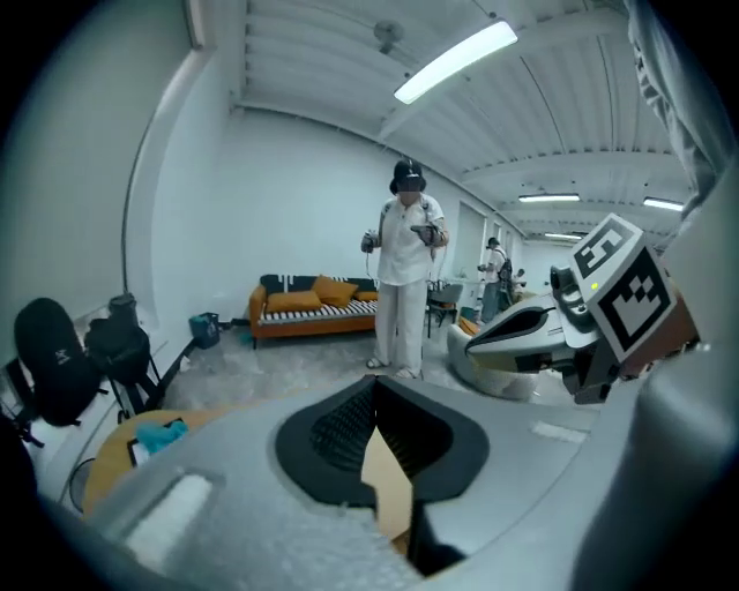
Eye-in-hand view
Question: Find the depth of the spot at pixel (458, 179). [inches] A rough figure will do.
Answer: Approx. 112 inches

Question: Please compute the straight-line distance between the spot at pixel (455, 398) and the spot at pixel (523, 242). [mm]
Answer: Approx. 7372 millimeters

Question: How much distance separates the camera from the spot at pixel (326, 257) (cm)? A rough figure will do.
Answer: Approx. 225 centimeters

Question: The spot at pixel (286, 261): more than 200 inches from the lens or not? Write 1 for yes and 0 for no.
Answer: 0

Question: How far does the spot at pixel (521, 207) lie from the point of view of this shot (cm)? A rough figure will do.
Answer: Approx. 317 centimeters

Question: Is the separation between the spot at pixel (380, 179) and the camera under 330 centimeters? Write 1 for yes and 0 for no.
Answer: 1

